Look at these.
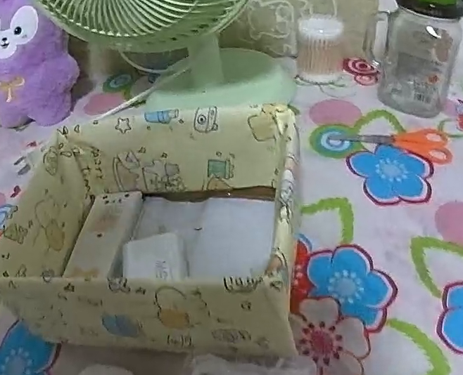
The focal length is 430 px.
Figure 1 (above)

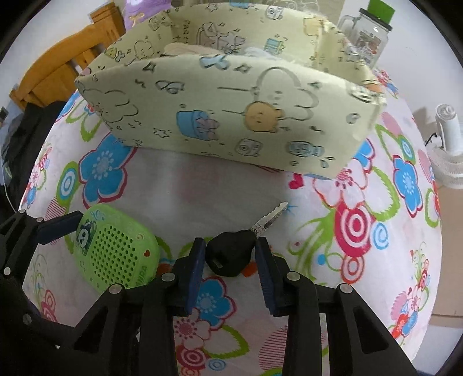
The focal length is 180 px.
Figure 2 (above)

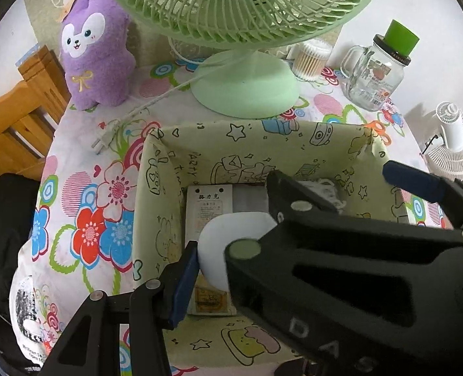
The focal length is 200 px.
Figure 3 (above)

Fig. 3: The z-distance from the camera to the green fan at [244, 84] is 25.9 centimetres.
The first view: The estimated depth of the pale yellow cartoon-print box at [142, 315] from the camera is 24.1 centimetres.
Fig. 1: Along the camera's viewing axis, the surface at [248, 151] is 33.7 centimetres out.
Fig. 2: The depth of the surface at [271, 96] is 7.0 centimetres.
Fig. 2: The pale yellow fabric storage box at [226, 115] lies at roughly 9.1 centimetres from the camera.
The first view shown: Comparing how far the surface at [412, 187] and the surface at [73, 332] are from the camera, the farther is the surface at [412, 187].
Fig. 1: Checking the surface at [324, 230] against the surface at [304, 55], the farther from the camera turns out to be the surface at [304, 55].
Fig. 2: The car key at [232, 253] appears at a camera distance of 11.8 centimetres.
